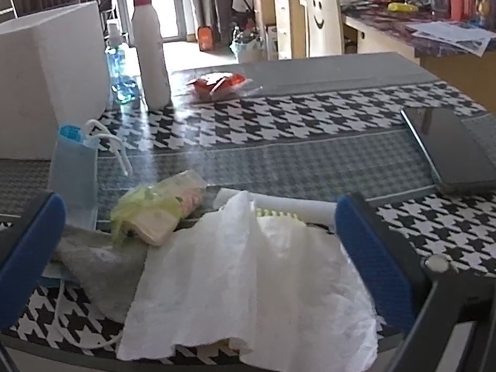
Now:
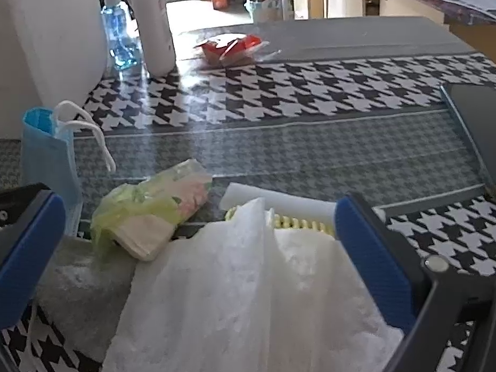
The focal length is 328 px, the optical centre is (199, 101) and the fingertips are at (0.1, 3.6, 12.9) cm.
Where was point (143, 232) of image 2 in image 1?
[154, 223]
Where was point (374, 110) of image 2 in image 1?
[341, 132]
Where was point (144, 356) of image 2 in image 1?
[160, 309]
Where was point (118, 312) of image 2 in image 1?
[134, 286]
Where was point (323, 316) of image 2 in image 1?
[299, 279]
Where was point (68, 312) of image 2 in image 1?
[95, 282]
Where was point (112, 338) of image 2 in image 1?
[131, 303]
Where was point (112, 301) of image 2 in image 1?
[129, 278]
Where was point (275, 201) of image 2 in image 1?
[258, 199]
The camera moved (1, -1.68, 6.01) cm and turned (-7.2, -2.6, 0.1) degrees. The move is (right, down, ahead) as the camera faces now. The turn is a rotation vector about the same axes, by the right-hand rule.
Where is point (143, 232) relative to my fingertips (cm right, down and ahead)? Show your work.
In image 1: (154, 223)
Lens distortion: small
Without the rotation = (154, 223) rotated by (7.2, 2.6, -0.1) degrees = (171, 178)
Disparity in y = 178 - 232 = -54 px
Pixels from centre = 178 - 101 = 77 px
Depth = (focal length · move down - pixels from centre · move ahead) / disparity = (328 · (-1.68) - 77 · 6.01) / (-54) = (-551.04 - 462.77) / (-54) = -1013.81 / (-54) = 18.8 cm
Right of the camera ≈ -3.4 cm
Down from the camera ≈ 8.0 cm
Offset = (right, down, depth) - fingertips = (-3.4, 8.0, 18.8) - (0.1, 3.6, 12.9) = (-3.5, 4.4, 5.9) cm
Between the fingers? no
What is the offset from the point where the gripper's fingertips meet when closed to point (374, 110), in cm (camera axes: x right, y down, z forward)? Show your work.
In image 1: (341, 132)
Lens distortion: too large to triangulate
Estimated depth ≈ 28.5 cm
Right of the camera ≈ 17.0 cm
Down from the camera ≈ 0.9 cm
Offset = (right, down, depth) - fingertips = (17.0, 0.9, 28.5) - (0.1, 3.6, 12.9) = (16.9, -2.7, 15.6) cm
Between the fingers? no
